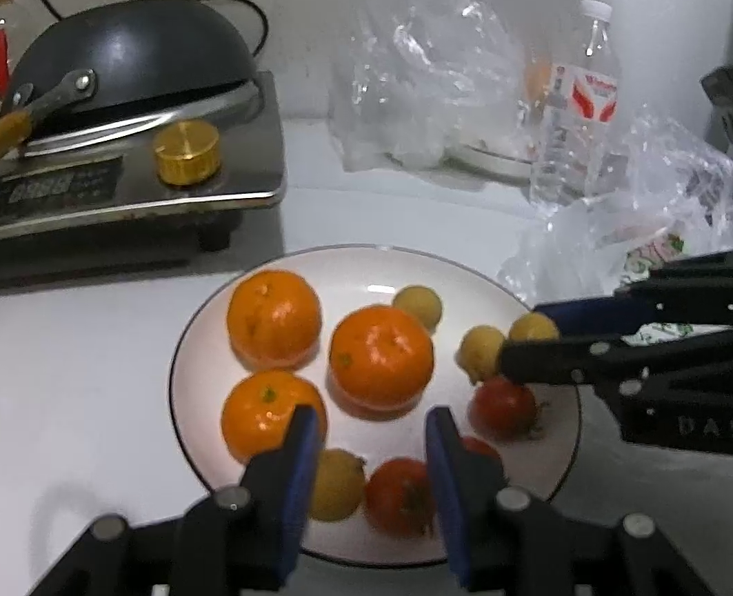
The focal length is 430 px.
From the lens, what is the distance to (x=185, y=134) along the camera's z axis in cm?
21.0

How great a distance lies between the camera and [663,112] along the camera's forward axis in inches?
26.88

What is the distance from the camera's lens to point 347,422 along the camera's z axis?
17.7 centimetres

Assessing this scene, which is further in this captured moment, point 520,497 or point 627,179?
point 627,179

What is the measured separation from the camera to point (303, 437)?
0.345ft

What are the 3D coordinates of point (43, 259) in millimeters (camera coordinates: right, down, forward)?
(-243, -31, 250)

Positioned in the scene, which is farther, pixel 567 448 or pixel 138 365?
pixel 138 365

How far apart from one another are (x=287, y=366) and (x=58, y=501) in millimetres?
127

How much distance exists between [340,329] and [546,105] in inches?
13.04

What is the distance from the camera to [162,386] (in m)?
0.190

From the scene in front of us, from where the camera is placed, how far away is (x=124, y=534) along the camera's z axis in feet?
0.208

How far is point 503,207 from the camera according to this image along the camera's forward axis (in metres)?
0.398

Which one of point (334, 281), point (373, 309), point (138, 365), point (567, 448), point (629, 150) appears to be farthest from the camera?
point (629, 150)

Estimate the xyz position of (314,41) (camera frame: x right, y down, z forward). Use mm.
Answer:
(-77, -384, 546)

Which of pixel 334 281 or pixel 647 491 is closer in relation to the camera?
pixel 647 491

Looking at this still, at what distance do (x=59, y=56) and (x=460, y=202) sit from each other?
40.6cm

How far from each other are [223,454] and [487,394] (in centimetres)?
10.9

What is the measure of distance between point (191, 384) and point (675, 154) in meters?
0.437

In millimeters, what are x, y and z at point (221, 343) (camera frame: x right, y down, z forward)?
(-67, 21, 186)

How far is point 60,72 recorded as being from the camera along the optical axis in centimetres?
25.3

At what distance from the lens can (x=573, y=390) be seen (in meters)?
0.169

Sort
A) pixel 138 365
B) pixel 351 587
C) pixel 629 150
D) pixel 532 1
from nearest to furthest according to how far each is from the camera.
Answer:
pixel 351 587 → pixel 138 365 → pixel 629 150 → pixel 532 1

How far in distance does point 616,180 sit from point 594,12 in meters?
0.165
